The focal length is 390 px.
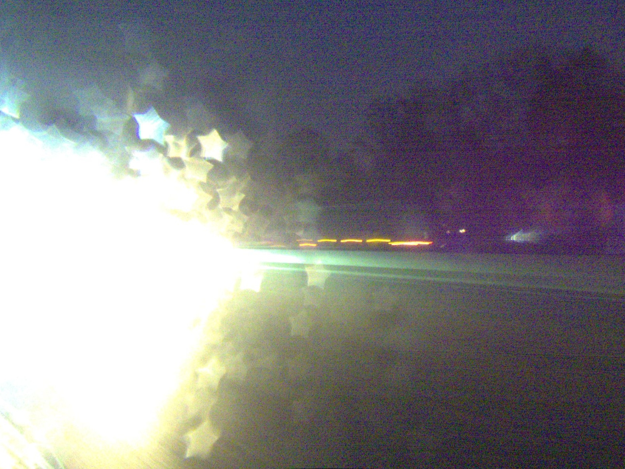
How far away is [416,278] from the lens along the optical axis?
13.2 m

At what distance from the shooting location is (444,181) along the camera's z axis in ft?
154

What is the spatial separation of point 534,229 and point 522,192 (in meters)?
5.15

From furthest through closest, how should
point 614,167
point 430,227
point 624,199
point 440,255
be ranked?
point 614,167, point 624,199, point 430,227, point 440,255

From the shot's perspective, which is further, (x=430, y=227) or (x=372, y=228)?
(x=372, y=228)

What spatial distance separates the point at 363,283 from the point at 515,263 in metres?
4.57

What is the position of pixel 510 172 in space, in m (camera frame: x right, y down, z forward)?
(23.94, -7.21, 45.89)

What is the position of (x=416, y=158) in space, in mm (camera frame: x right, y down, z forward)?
(17555, -12360, 64520)

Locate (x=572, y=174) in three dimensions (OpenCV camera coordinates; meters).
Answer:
(26.67, -5.91, 38.66)

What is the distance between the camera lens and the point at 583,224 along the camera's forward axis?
33973mm

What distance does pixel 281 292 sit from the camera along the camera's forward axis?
36.3ft

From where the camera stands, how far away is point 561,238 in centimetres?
3293

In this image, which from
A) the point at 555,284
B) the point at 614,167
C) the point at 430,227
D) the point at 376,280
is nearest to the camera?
the point at 555,284

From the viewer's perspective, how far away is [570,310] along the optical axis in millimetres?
7339

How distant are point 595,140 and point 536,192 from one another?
16398mm

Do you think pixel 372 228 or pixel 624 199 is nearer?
pixel 372 228

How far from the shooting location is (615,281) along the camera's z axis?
936 cm

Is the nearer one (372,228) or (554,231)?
(372,228)

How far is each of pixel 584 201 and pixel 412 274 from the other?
104 ft

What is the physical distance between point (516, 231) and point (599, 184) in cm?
869

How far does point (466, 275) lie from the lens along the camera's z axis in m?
12.0

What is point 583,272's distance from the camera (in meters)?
9.92

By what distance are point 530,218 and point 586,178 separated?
22.2 feet
